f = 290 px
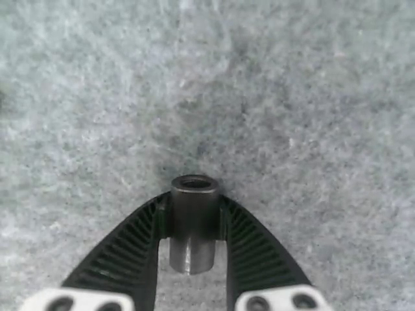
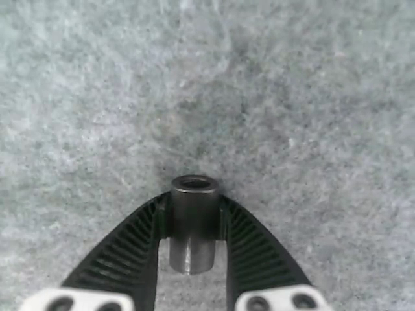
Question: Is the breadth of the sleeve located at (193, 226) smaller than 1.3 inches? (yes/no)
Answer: Yes

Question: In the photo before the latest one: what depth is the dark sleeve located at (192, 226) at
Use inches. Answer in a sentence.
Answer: Measured from the camera, the dark sleeve located at (192, 226) is 4 inches away.

